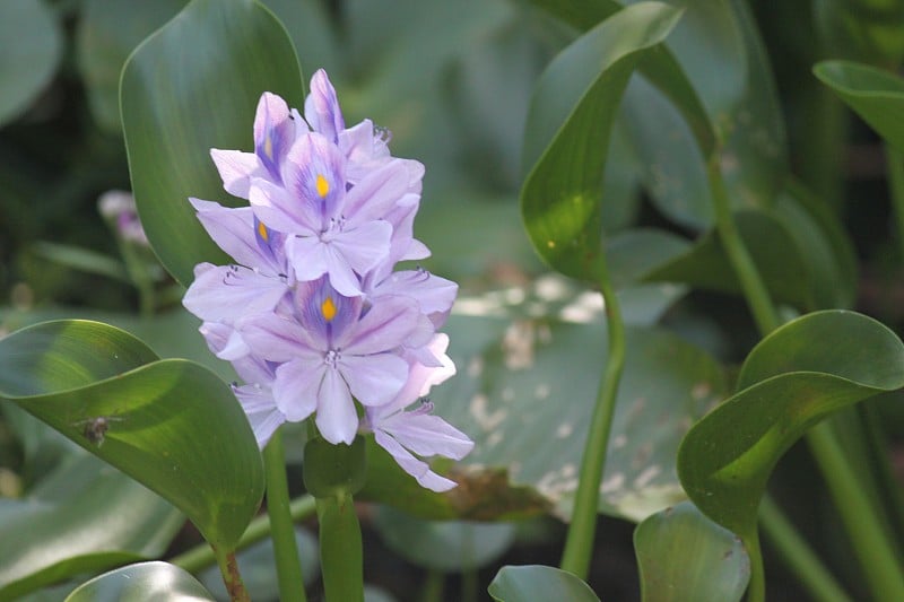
(1) what is distance of the green sheath at flower base to the camera
I need it in cm. Roughly is fine.
Solution: 50 cm
(2) what is distance of the spot at (397,228) to the camera
I need it in cm. Roughly is fine.
Solution: 50 cm
(3) what is distance of the water hyacinth flower located at (326,284) to the camera
I need it in cm. Roughly is fine.
Solution: 49 cm
(4) what is distance of the spot at (295,347) to the camera
I need it in cm. Roughly is fine.
Solution: 49 cm
